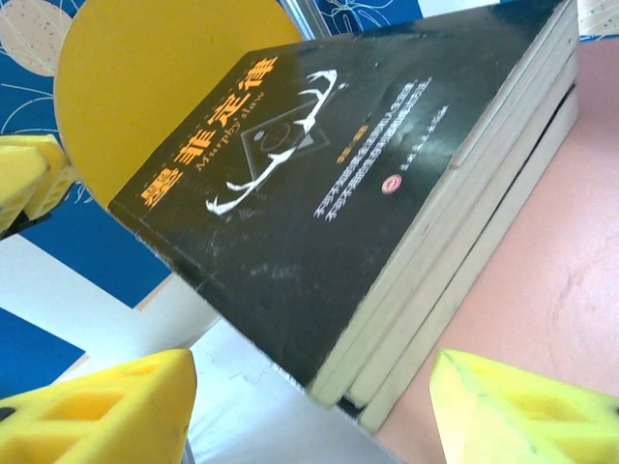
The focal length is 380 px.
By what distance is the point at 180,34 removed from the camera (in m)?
0.24

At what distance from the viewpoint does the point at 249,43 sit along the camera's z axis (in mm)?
273

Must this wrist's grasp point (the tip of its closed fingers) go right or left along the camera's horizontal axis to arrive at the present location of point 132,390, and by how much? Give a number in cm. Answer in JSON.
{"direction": "left", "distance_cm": 3.3}

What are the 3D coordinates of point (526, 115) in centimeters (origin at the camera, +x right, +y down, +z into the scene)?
(6.9, -3.7, 11.9)

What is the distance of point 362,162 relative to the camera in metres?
0.12

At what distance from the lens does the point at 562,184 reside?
13.3 centimetres

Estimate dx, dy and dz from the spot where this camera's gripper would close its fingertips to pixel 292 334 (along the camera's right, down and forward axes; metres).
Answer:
(-0.005, -0.007, 0.006)

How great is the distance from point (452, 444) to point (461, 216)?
0.195 ft

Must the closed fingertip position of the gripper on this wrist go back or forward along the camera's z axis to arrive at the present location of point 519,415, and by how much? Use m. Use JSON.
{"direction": "back", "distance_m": 0.032}

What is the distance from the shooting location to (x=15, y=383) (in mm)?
725

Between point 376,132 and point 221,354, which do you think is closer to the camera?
point 376,132

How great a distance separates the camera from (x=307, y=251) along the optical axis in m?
0.12

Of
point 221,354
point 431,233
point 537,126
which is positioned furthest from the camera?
point 221,354

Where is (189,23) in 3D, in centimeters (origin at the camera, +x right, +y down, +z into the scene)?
(-7.7, -13.6, 24.6)

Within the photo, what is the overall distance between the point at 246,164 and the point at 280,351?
0.316ft

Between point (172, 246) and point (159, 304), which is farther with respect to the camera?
point (159, 304)

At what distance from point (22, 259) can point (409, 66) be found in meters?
0.74

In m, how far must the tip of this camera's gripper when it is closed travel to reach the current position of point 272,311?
0.02

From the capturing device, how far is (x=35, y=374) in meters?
0.74

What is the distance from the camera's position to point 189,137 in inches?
9.16

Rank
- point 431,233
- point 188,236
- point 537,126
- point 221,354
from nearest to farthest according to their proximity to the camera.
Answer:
point 431,233, point 537,126, point 188,236, point 221,354

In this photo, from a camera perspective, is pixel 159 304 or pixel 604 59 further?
pixel 159 304

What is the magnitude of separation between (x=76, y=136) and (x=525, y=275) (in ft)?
0.79

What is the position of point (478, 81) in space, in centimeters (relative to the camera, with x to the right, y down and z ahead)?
(5.1, -4.5, 11.3)

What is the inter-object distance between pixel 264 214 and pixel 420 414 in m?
0.08

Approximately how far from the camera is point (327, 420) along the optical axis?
1.818 ft

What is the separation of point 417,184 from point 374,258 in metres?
0.02
